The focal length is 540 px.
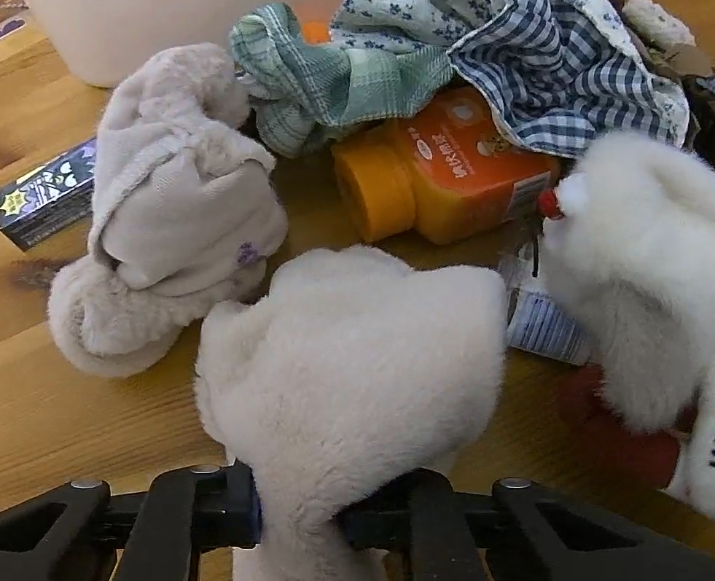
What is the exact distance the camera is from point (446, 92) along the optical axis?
20.5 cm

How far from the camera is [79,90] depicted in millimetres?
258

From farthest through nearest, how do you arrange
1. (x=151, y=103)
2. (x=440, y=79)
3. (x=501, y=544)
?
1. (x=440, y=79)
2. (x=151, y=103)
3. (x=501, y=544)

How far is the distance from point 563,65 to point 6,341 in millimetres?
255

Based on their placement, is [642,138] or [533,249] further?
[533,249]

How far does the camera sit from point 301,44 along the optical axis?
16.7 centimetres

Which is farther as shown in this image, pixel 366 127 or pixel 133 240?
pixel 366 127

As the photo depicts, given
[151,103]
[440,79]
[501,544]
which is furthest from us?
[440,79]

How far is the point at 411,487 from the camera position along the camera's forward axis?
9.8cm

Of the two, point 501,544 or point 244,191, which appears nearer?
point 501,544

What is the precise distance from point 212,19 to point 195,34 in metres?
0.01

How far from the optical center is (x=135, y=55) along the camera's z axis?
0.23m

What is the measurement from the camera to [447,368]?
0.341ft

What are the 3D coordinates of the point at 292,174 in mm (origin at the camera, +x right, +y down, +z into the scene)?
(-28, -51, 235)

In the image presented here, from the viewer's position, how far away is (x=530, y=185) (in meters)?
0.20

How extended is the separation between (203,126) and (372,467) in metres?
0.11

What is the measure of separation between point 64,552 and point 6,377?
17.3cm

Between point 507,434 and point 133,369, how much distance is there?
0.14 meters

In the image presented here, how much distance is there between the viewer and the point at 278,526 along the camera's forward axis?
100 millimetres

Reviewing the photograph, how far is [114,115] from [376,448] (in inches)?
4.73

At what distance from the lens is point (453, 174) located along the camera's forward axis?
190 mm

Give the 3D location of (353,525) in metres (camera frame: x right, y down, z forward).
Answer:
(0.000, 0.045, 0.098)

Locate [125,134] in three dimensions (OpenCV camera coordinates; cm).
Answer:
(-6.4, -4.5, 13.9)
